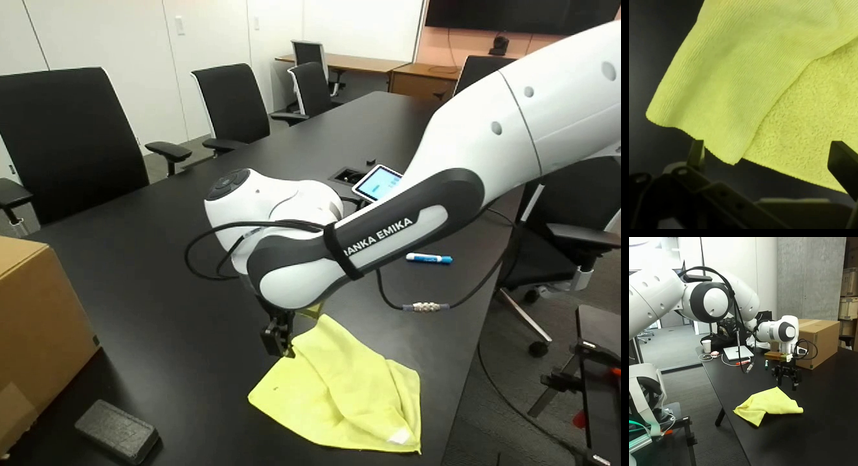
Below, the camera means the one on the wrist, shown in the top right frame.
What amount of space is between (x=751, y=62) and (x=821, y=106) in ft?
0.25

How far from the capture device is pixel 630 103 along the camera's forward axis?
0.24 m

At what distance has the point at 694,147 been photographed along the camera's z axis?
0.14 metres

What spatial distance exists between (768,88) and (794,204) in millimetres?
134

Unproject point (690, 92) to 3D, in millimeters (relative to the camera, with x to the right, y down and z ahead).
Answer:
(-49, -20, 212)

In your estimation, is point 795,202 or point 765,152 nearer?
point 795,202

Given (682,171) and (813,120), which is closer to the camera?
(682,171)

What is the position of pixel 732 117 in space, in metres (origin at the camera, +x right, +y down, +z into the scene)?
(-0.011, 0.003, 0.220)

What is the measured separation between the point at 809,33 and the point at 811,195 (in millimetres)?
148

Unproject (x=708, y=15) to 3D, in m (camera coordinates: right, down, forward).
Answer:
(-0.028, -0.079, 0.184)

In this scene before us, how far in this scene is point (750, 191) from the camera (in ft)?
0.78

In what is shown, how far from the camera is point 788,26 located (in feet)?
0.66

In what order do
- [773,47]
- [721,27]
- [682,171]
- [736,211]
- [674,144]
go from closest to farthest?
[736,211], [682,171], [721,27], [773,47], [674,144]

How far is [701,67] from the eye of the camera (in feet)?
0.67

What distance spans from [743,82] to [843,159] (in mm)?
107

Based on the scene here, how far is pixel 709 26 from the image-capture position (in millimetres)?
185

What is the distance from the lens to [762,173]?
0.23 metres

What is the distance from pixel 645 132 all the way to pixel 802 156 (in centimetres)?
16.1

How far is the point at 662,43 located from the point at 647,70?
0.03 m

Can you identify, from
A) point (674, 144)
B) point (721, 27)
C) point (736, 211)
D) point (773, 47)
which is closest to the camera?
point (736, 211)

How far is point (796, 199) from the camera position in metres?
0.23

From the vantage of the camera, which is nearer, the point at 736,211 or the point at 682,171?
the point at 736,211

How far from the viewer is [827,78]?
8.62 inches
